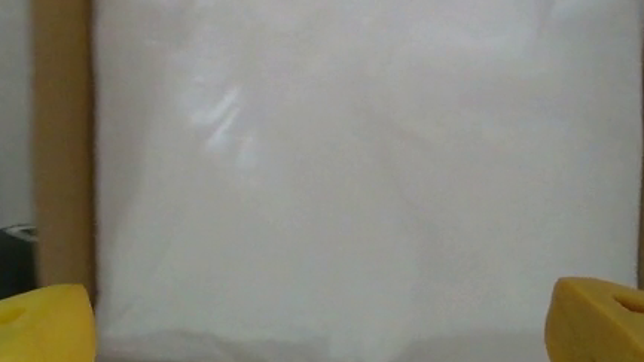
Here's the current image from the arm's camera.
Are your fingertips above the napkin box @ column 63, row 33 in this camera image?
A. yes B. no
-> B
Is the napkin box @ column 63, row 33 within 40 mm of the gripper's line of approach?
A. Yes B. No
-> B
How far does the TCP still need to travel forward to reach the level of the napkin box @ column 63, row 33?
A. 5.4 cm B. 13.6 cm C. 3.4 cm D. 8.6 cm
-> B
